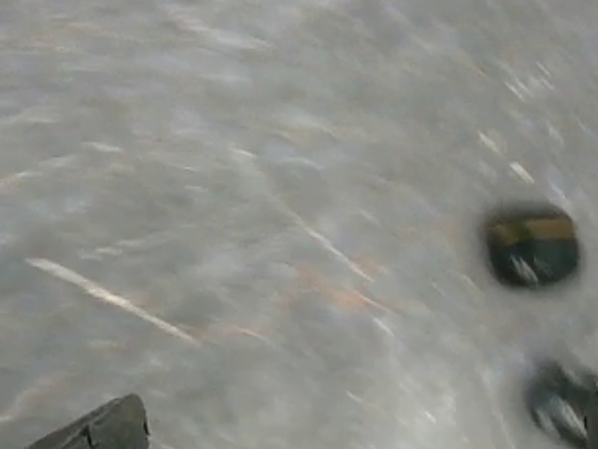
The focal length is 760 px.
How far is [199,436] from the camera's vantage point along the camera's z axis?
307 millimetres

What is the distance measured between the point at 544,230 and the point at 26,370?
24.8 cm

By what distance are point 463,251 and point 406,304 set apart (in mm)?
46

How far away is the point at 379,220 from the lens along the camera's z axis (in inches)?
14.73

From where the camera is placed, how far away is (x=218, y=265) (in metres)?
0.336

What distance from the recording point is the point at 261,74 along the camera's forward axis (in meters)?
0.379

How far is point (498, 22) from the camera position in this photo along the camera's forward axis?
0.451 metres

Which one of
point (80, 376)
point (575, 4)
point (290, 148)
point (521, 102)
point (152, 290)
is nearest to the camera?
point (80, 376)

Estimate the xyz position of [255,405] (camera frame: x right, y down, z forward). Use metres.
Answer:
(-0.018, 0.077, 0.320)

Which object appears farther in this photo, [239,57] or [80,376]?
[239,57]

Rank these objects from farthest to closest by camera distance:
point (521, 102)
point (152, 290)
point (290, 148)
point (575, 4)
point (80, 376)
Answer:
1. point (575, 4)
2. point (521, 102)
3. point (290, 148)
4. point (152, 290)
5. point (80, 376)

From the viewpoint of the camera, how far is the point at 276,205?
357 mm

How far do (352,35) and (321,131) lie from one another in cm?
6.1

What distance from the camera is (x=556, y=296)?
398 millimetres

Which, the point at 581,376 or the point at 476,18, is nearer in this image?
the point at 581,376

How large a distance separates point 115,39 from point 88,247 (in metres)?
0.098

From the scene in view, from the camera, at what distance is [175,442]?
303mm

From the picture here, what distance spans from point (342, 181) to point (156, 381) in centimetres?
13.2

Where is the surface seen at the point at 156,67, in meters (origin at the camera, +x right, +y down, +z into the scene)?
(-0.063, -0.069, 0.360)

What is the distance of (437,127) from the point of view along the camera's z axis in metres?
0.407

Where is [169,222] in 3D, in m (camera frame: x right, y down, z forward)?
(-0.055, 0.000, 0.336)

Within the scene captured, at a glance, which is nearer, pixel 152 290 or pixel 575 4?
pixel 152 290

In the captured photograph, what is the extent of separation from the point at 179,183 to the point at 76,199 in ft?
0.144
